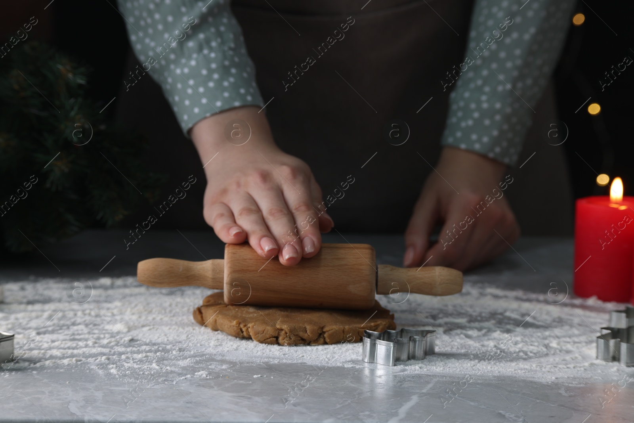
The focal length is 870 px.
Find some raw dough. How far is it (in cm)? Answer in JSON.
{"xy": [290, 323], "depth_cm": 62.9}
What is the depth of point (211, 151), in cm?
75.0
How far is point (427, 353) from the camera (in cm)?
61.5
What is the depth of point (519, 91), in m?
0.891
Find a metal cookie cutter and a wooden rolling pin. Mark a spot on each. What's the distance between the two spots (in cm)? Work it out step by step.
Metal cookie cutter: pixel (398, 345), depth ≈ 60.0 cm
Wooden rolling pin: pixel (301, 279), depth ≈ 64.1 cm
Difference across the image ≈ 8.0 cm
Depth difference = 64.1 − 60.0 = 4.1 cm
Straight-line distance = √(difference across the image² + depth difference²) = √(8.0² + 4.1²) = 9.0 cm
